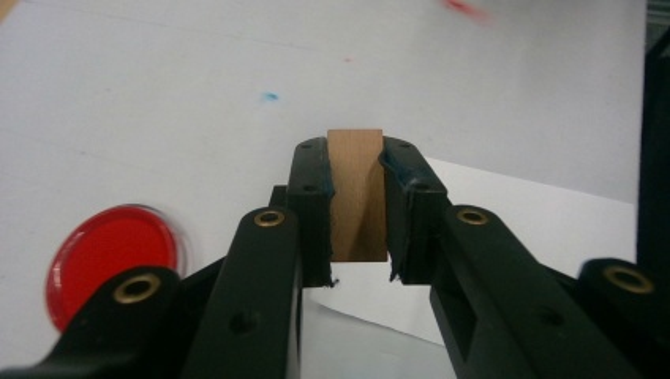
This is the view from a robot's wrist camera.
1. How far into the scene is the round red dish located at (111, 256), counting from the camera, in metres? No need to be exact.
Somewhere near 0.20 metres.
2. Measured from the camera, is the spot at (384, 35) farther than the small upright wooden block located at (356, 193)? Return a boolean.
True
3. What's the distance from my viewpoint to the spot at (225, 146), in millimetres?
Close to 229 millimetres.
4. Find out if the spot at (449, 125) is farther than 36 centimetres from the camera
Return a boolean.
False
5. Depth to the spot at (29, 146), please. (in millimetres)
It's 249 millimetres away.
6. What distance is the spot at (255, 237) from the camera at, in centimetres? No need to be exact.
It's 7 centimetres away.
